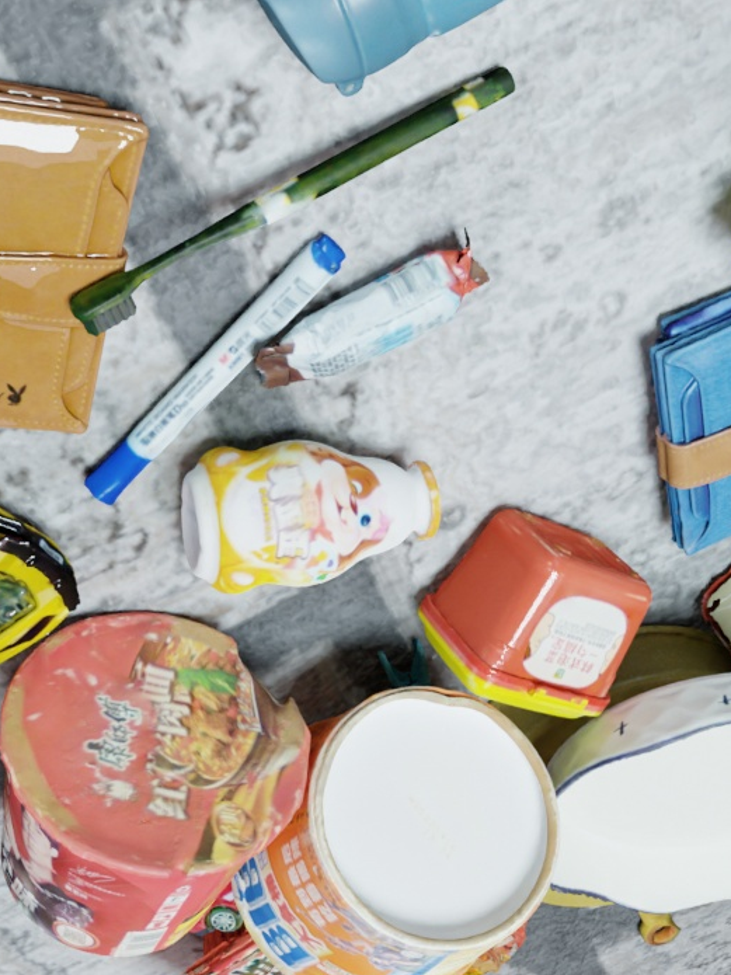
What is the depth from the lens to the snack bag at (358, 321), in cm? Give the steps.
Opposite edges: (262, 383), (481, 265)
Real size across the view ≈ 10.1 cm
Size in pixels = √((481 − 262)² + (383 − 265)²) = 249 px
Focal length ≈ 1290 px
Distance from the camera = focal length × real size / size in pixels = 1290 × 10.1 / 249 = 52.3 cm
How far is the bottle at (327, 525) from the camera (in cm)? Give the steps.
Opposite edges: (180, 525), (440, 497)
Real size across the view ≈ 11.3 cm
Size in pixels = √((440 − 180)² + (525 − 497)²) = 262 px
Distance from the camera = focal length × real size / size in pixels = 1290 × 11.3 / 262 = 55.6 cm
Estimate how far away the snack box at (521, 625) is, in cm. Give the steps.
Opposite edges: (423, 595), (615, 678)
Real size across the view ≈ 10.2 cm
Size in pixels = √((615 − 423)² + (678 − 595)²) = 209 px
Distance from the camera = focal length × real size / size in pixels = 1290 × 10.2 / 209 = 63.0 cm
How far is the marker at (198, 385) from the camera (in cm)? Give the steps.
Opposite edges: (336, 244), (92, 496)
Real size across the view ≈ 14.3 cm
Size in pixels = √((336 − 92)² + (496 − 244)²) = 351 px
Distance from the camera = focal length × real size / size in pixels = 1290 × 14.3 / 351 = 52.6 cm
